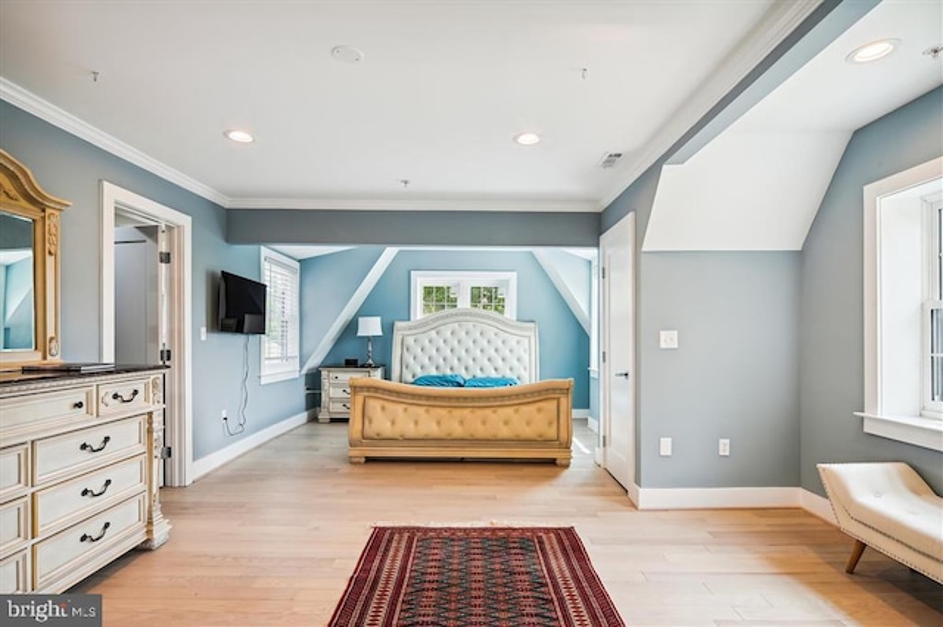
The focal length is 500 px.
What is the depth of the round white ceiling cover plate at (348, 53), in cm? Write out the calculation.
Edges: (330, 50), (363, 57)
Real size ≈ 14.1 cm
Apparent size = √((363 - 330)² + (57 - 50)²) = 34 px
Distance = focal length · real size / apparent size = 500 · 14.1 / 34 = 207.4 cm
